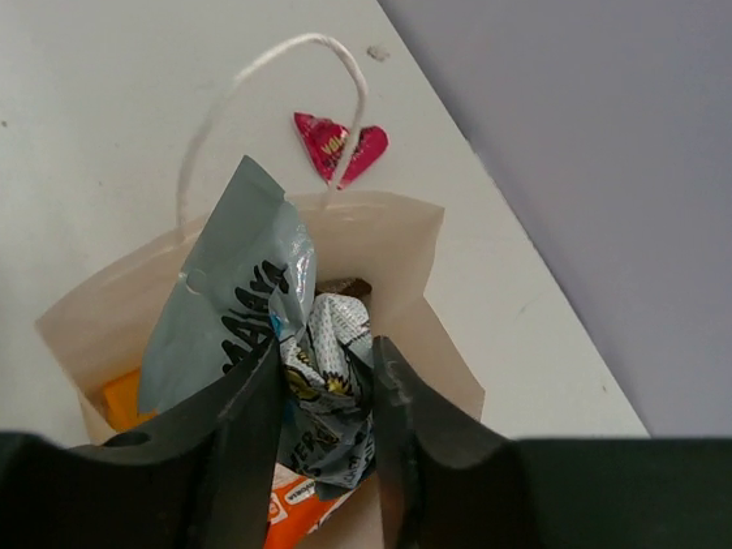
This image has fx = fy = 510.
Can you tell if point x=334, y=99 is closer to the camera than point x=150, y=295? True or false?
false

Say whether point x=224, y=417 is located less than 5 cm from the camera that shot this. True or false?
false

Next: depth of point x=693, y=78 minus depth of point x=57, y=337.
22.9 cm

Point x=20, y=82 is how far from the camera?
50.5 cm

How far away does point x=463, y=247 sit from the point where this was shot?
61.0 cm

